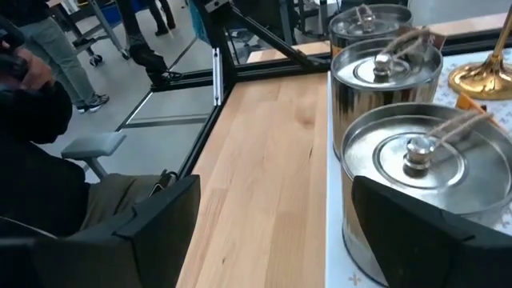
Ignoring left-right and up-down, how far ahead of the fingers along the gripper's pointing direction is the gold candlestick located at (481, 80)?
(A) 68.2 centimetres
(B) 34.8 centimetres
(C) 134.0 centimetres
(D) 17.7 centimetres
(D) 17.7 centimetres
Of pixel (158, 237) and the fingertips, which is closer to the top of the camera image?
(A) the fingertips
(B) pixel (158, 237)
(A) the fingertips
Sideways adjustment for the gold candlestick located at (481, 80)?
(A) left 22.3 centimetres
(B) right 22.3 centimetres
(B) right 22.3 centimetres
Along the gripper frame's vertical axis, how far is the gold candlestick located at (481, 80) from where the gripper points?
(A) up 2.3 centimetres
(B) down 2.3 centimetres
(A) up 2.3 centimetres
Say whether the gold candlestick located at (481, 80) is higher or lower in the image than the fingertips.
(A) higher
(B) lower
(A) higher
